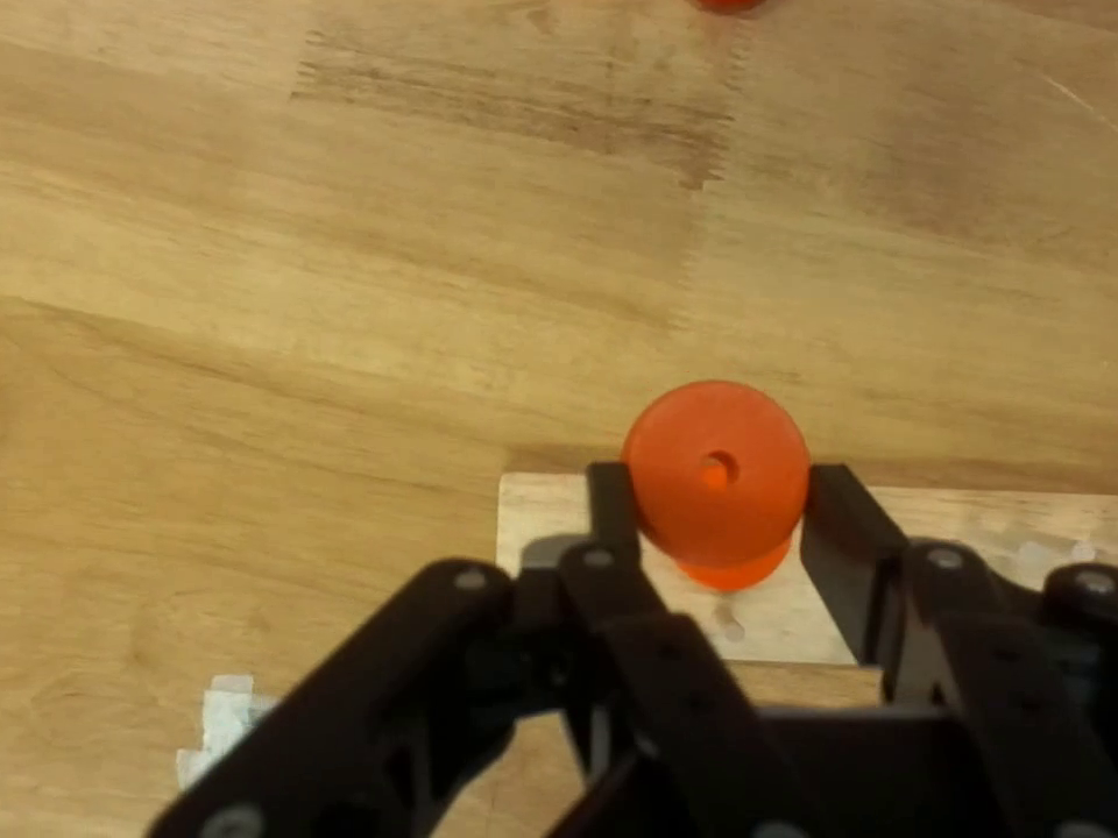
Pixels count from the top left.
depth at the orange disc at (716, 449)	17 centimetres
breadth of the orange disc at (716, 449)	4 centimetres
